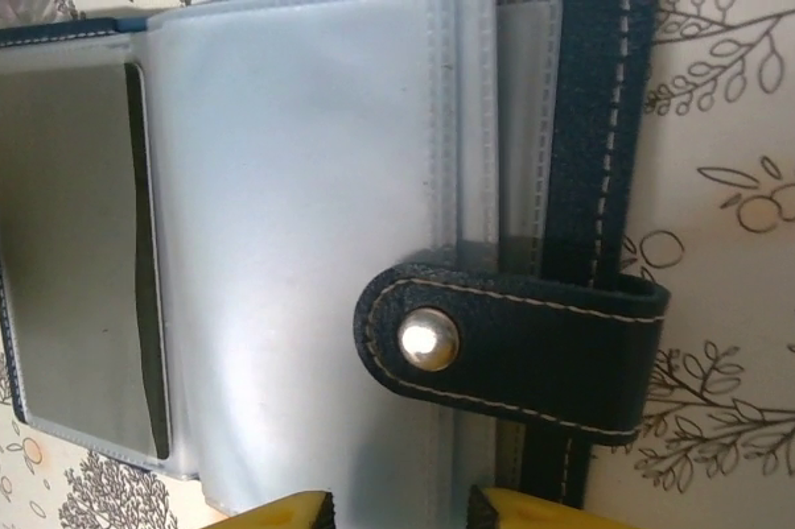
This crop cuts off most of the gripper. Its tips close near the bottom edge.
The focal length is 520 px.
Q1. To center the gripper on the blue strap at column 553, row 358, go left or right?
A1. right

